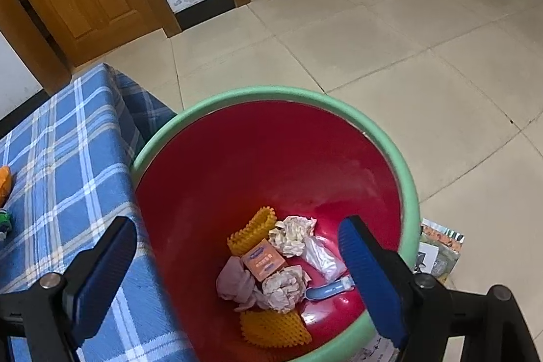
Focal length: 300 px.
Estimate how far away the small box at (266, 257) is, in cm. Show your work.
Real span ~ 4.6 cm
Edge pixels: (249, 271), (277, 250)
Span in the image = sqrt((277 - 249)**2 + (271 - 250)**2) = 35 px
Depth = focal length * real span / span in the image = 300 * 4.6 / 35 = 39.4 cm
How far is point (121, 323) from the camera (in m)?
0.147
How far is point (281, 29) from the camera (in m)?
1.369
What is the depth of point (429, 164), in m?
0.699
